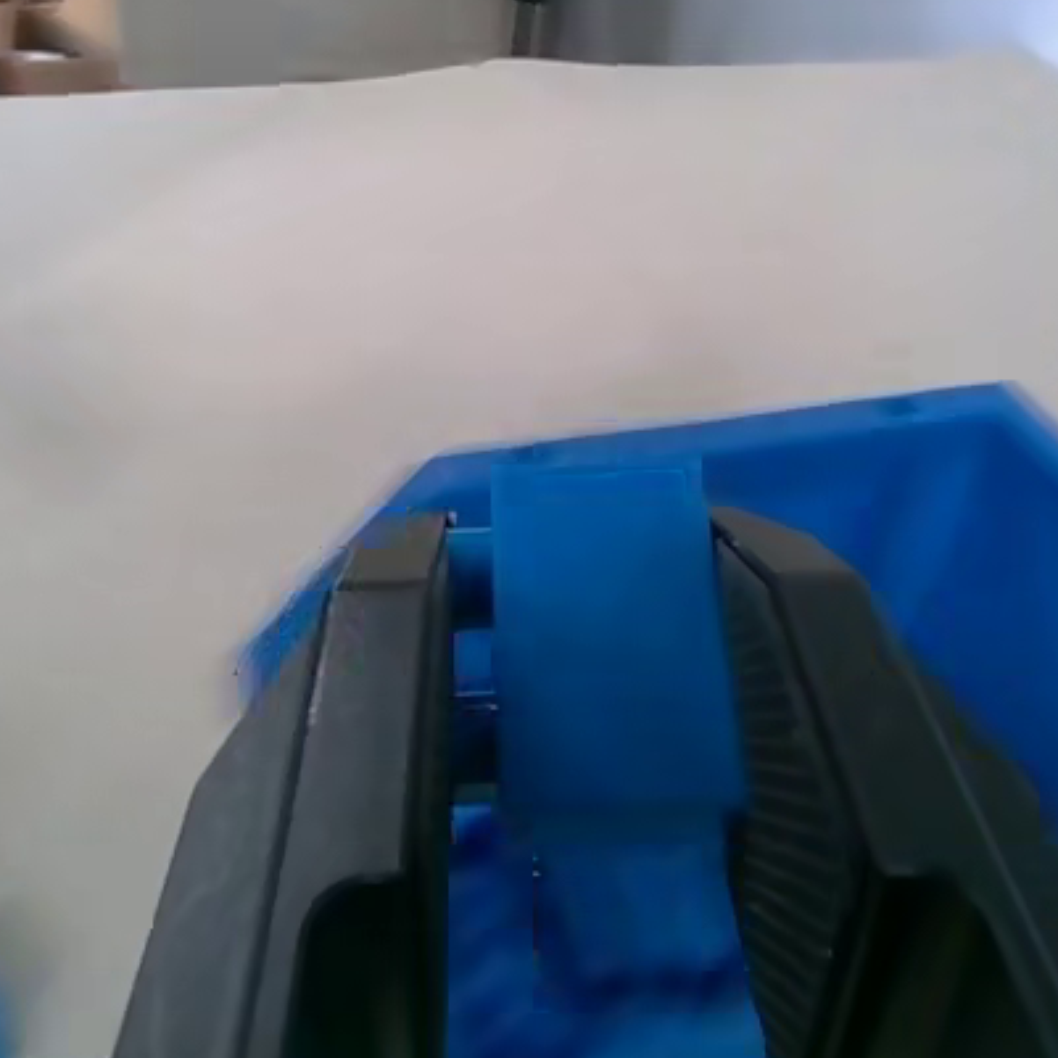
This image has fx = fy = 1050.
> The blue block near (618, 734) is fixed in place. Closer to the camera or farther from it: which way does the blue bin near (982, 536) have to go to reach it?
closer
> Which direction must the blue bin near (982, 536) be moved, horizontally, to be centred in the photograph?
left
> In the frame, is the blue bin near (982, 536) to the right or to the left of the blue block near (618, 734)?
right
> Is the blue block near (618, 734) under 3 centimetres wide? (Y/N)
Y
